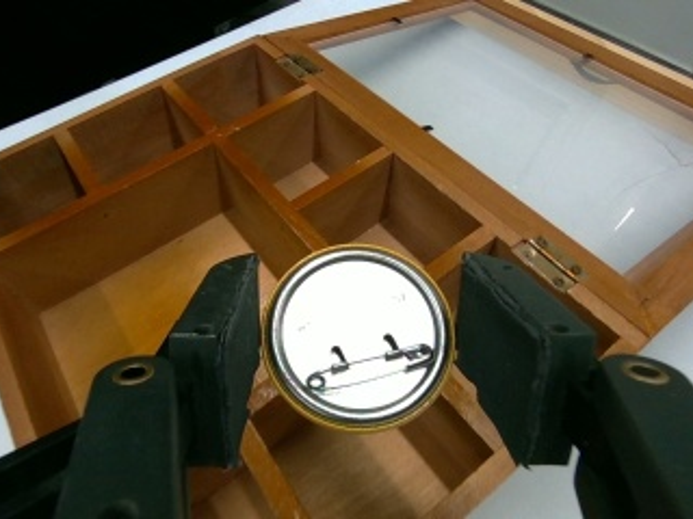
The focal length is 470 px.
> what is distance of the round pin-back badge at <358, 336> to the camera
4 in.
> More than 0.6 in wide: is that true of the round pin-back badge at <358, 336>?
Yes.
